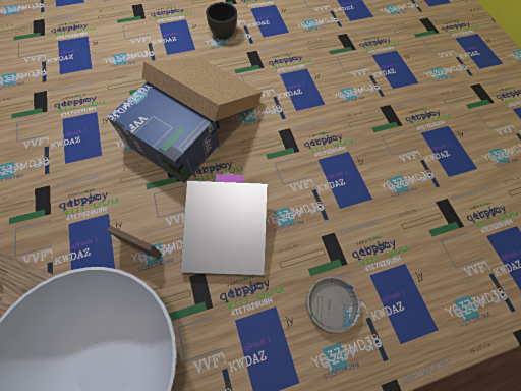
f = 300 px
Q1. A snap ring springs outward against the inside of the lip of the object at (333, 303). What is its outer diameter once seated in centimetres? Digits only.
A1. 6

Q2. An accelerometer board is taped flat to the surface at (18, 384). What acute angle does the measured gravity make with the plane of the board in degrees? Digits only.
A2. 29

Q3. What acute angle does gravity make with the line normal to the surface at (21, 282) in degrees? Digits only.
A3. 0

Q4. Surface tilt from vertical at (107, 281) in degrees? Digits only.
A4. 23

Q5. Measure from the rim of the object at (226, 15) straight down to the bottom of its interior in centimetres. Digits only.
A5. 4

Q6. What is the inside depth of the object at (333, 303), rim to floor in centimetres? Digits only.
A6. 1

